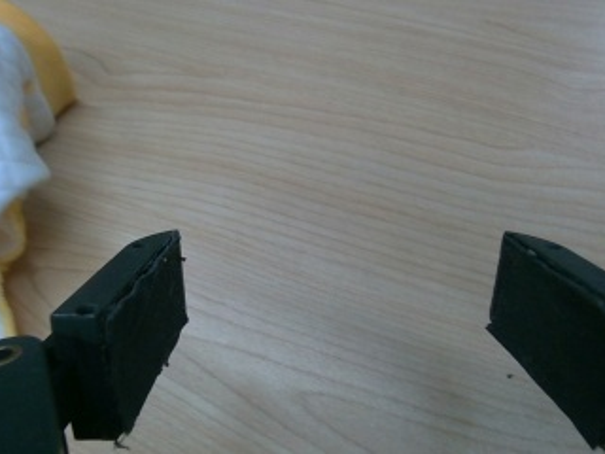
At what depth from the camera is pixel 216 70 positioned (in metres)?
0.226

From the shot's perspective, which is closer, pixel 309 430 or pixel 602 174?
pixel 309 430

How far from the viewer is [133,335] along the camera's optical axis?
7.2cm

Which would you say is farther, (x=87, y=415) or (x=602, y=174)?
(x=602, y=174)

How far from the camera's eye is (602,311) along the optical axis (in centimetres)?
6.5

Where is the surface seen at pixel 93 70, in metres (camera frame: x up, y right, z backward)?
(0.090, -0.121, -0.236)

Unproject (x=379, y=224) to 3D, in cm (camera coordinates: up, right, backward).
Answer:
(0.1, 3.0, -16.0)

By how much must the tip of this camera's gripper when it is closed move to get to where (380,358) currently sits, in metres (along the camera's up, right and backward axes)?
(-0.036, 0.016, -0.019)

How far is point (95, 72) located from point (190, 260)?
0.487 ft

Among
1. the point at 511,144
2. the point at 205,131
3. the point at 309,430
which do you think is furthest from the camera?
the point at 205,131

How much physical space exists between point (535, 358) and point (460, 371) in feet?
0.157

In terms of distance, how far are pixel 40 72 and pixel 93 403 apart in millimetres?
182

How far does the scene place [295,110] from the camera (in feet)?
0.663

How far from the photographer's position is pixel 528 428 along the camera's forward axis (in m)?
0.117

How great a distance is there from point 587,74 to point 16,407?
24.8 centimetres

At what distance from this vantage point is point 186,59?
0.235 meters

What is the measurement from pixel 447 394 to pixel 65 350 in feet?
0.346

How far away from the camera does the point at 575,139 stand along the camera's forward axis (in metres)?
0.176

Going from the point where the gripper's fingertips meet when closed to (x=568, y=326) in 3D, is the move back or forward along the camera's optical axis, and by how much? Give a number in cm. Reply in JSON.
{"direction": "back", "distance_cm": 3.9}

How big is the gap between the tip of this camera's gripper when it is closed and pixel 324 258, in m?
0.042

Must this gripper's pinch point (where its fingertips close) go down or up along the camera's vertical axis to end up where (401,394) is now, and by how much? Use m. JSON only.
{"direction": "down", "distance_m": 0.045}

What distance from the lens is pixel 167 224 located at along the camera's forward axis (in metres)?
0.169

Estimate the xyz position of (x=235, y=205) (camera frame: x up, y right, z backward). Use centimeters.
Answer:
(0.9, -2.8, -17.2)

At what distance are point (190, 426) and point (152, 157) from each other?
0.395 feet

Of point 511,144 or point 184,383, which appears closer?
point 184,383

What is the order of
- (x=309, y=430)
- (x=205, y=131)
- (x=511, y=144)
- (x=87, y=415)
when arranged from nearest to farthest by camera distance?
(x=87, y=415) < (x=309, y=430) < (x=511, y=144) < (x=205, y=131)

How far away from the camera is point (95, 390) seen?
0.215 feet
